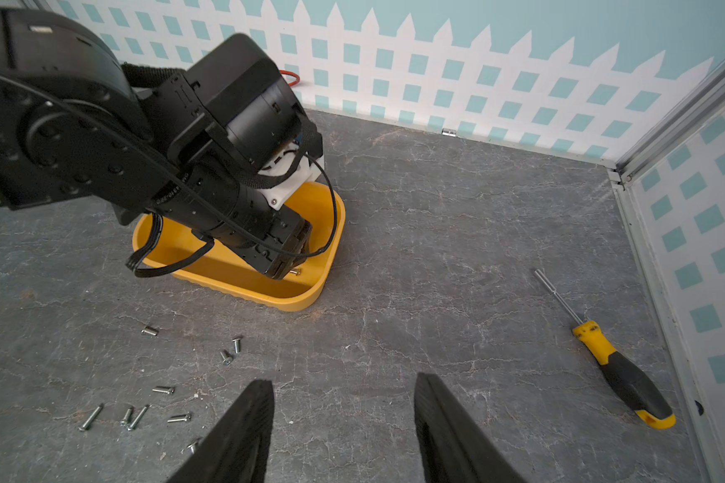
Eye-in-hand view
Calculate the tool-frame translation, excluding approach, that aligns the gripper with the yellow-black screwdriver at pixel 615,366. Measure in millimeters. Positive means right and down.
305, 172
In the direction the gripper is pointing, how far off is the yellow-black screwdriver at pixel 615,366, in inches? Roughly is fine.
6
